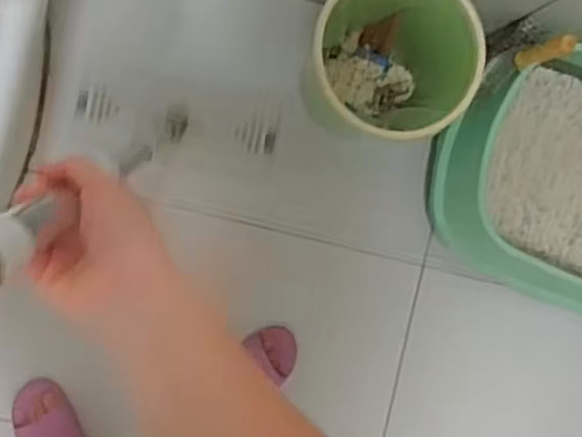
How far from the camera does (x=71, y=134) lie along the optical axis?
1.139m

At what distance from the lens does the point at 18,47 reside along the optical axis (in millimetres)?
846

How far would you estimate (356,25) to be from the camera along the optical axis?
1125mm

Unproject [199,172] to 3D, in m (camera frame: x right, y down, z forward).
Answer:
(-0.148, -0.073, 1.178)

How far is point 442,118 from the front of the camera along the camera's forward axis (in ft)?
3.353

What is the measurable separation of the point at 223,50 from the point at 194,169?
0.620 ft

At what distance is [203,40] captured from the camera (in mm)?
1140

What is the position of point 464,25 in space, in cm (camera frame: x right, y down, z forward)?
(22.2, -25.0, 98.7)

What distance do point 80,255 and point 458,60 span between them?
0.723 m

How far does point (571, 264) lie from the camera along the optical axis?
1.236m

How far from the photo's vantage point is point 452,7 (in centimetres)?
98.8

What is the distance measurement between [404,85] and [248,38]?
24.7cm

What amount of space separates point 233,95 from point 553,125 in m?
0.510

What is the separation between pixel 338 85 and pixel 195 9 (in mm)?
249

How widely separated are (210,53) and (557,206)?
0.603 m

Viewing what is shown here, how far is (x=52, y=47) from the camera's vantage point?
112.4 centimetres

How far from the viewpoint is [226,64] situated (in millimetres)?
1154

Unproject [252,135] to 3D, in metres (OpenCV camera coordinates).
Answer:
(-0.063, -0.131, 1.179)
